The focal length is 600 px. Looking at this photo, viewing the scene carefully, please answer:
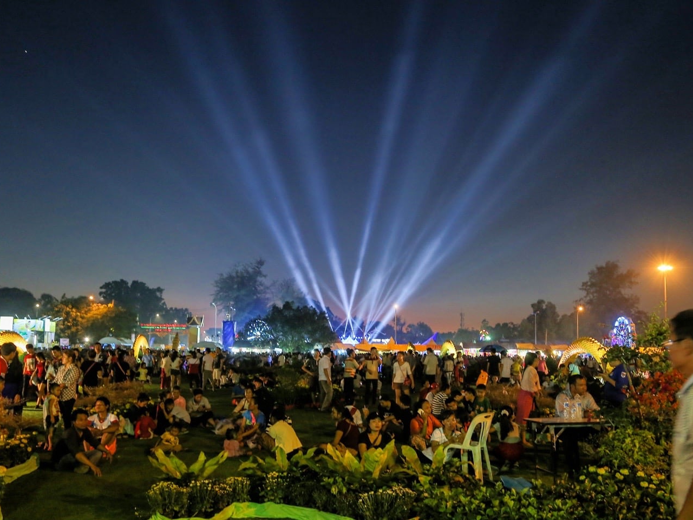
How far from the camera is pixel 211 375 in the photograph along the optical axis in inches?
862

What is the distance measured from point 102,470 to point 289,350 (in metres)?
44.8

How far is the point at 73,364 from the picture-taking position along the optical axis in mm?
11048

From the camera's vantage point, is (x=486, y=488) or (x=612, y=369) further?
(x=612, y=369)

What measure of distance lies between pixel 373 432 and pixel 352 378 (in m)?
7.21

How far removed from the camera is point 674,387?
7.22 m

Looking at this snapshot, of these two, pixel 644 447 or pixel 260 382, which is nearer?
pixel 644 447

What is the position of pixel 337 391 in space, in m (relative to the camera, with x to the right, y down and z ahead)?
(-0.27, 3.99, 18.19)

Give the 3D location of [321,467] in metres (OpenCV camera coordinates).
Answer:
(-0.28, 2.39, 6.90)

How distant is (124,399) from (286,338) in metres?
39.1

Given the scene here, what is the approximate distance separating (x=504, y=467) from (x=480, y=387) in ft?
11.8

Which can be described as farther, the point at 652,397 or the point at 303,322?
the point at 303,322

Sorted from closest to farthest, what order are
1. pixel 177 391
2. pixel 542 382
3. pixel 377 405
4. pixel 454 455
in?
pixel 454 455
pixel 177 391
pixel 377 405
pixel 542 382

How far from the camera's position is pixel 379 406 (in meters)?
12.5

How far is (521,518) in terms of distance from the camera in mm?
5442

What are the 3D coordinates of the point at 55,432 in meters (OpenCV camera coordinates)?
(-5.83, 3.46, 12.03)

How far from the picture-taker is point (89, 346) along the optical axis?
56.7 m

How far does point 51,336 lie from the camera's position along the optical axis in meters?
59.3

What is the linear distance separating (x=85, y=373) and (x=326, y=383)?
591cm

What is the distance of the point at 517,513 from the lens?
17.9 feet

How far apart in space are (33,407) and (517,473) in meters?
13.5

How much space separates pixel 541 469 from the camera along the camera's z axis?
888 centimetres

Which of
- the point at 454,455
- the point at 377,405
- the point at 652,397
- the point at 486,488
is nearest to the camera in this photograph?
the point at 486,488
